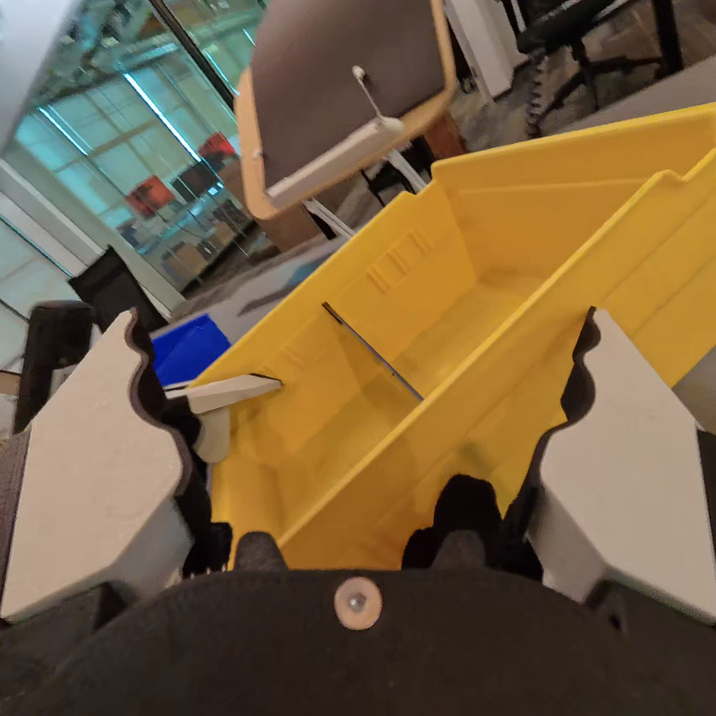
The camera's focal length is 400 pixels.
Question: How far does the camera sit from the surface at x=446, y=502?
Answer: Depth: 0.154 m.

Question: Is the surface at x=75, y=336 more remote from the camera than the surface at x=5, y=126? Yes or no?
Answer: No.

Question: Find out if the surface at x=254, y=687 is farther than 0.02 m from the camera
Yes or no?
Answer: Yes.

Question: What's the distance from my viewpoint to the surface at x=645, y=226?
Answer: Looks like 0.141 m.

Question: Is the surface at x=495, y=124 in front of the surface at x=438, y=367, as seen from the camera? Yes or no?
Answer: No.

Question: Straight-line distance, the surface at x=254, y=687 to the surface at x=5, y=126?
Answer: That's roughly 5.707 m.

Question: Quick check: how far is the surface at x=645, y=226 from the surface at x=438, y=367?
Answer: Straight line: 0.177 m.

